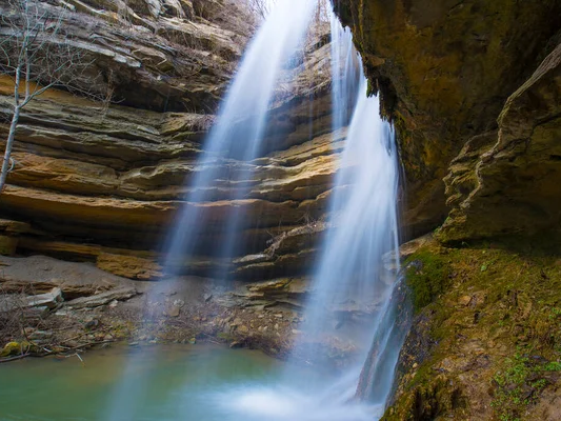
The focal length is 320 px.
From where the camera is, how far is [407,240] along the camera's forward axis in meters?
7.67

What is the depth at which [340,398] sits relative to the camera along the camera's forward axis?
490 centimetres

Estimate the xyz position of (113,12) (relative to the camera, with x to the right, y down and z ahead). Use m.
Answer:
(-5.54, -6.57, 10.77)

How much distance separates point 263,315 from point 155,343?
2889 millimetres

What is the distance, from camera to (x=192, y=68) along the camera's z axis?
11137 mm

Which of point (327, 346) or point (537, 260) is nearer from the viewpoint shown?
point (537, 260)

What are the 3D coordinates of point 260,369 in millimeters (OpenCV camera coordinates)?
(-416, 3309, 6712)

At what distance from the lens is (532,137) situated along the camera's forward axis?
9.19 ft

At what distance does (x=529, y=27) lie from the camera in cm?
330

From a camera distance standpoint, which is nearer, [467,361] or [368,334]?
[467,361]

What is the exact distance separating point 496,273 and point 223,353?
620 cm

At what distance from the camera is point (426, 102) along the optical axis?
4462mm

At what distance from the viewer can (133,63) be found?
10.0 metres

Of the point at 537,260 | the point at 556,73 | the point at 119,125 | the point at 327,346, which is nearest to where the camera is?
the point at 556,73

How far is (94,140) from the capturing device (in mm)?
9326

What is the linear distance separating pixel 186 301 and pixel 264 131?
583 centimetres

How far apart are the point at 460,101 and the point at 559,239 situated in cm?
206

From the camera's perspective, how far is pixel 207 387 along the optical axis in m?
5.69

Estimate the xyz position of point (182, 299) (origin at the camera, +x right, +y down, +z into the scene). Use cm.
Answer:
(-299, 272, 990)

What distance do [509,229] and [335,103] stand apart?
23.0 feet

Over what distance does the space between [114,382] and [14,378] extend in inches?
59.3

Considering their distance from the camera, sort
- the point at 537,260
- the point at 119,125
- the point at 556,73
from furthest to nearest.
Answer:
the point at 119,125 → the point at 537,260 → the point at 556,73

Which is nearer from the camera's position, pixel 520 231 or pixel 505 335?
pixel 505 335
